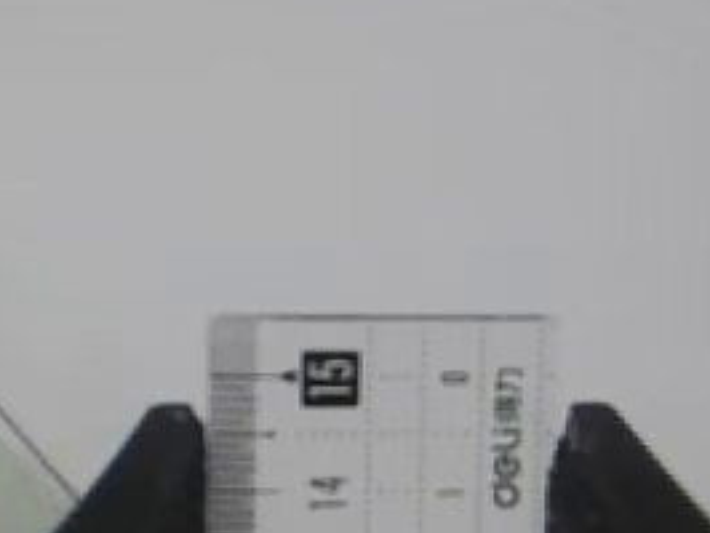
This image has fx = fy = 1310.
What is the depth value of the point at [367, 99] (centimeters)? Round it. Just the number.
64
From the camera's point of view, is the point at [660, 241] more than 100 centimetres away? Reply YES or NO.
NO
Is the distance from the camera to the point at [252, 526] smaller than the distance from the camera to the point at [246, 217]? Reply YES or NO.
YES
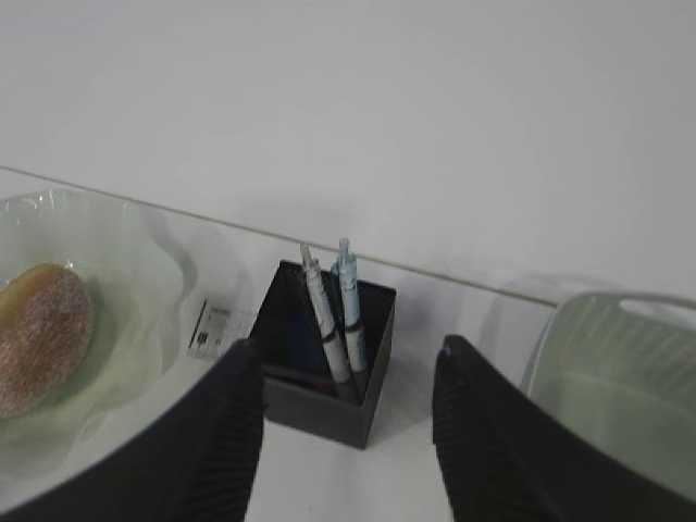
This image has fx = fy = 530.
What is the depth value of the point at [114, 406] (centimeters)? Round it. Just the number.
36
From the camera's point of view, is the black pen holder at [326, 401] more than 50 centimetres away? Reply YES or NO.
NO
Is the distance from the camera to the point at [592, 232] smaller than the distance from the camera to the point at [372, 29]? Reply YES or NO.
YES
